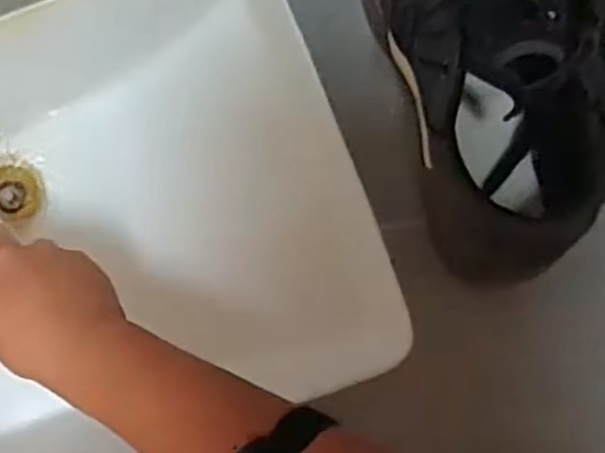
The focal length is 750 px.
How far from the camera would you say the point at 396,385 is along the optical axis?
19.42 inches

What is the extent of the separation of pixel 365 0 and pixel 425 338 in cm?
24.5

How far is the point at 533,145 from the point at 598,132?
57 millimetres

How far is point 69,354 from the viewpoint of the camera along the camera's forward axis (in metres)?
0.406

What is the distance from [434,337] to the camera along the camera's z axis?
0.498 m

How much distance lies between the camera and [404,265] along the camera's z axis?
1.735 feet

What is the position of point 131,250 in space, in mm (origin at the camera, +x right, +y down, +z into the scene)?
(-160, 23, 673)

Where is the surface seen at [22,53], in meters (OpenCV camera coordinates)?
(-0.260, -0.159, 0.664)

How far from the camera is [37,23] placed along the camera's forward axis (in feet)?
2.146

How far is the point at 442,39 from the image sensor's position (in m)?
0.451

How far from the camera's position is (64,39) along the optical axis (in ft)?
2.152

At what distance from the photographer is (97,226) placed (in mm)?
685

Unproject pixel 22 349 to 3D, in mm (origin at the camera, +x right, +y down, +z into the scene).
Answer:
(-168, 73, 419)

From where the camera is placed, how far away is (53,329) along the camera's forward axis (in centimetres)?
41.3
